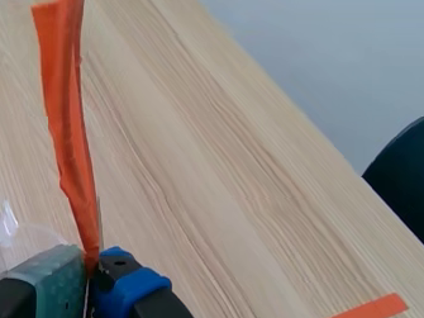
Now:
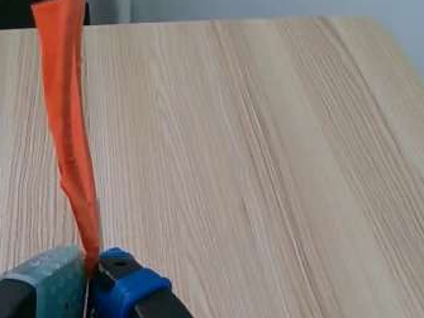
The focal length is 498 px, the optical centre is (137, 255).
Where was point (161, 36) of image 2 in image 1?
out of view
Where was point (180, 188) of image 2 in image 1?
[33, 118]
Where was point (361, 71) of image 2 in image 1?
[160, 12]
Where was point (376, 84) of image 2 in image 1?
[172, 19]
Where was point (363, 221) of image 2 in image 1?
[173, 113]
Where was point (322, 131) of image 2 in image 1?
[135, 58]
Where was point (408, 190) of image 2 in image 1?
[203, 87]
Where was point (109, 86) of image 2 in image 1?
out of view
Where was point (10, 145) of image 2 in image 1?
out of view
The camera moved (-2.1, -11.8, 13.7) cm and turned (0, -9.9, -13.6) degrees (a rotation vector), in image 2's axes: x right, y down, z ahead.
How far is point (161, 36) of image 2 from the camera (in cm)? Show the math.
Match in image 1: out of view, so can't triangulate
Depth ≈ 63.1 cm
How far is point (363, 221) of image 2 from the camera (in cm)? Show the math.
Match in image 1: (173, 113)
Lens distortion: small
With the camera's turn undone = (173, 113) rotated by (0, 9.9, 13.6) degrees = (295, 131)
Shift in y = 131 - 221 = -90 px
Pixels from centre = 131 - 255 = -124 px
Depth = (focal length × move down - pixels from centre × move ahead) / shift = (498 × (-11.8) - (-124) × 13.7) / (-90) = (-5876.4 - (-1698.8)) / (-90) = -4177.6 / (-90) = 46.4 cm
